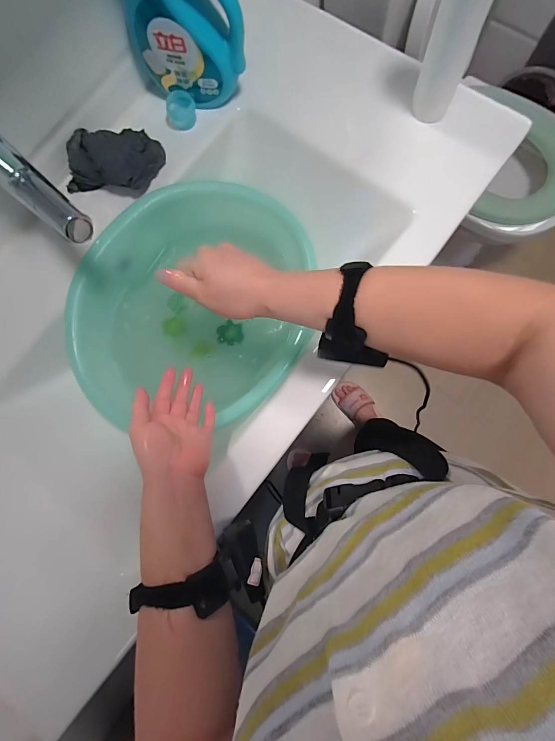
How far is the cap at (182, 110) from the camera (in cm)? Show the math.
Edges: (181, 89), (181, 131)
Actual span ≈ 6.2 cm
Span in pixels = 131 − 89 = 42 px
Focal length ≈ 350 px
Depth = focal length × actual span / span in pixels = 350 × 6.2 / 42 = 51.7 cm
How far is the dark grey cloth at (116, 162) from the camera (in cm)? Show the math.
Edges: (68, 162), (165, 162)
Actual span ≈ 13.8 cm
Span in pixels = 165 − 68 = 97 px
Depth = focal length × actual span / span in pixels = 350 × 13.8 / 97 = 49.8 cm
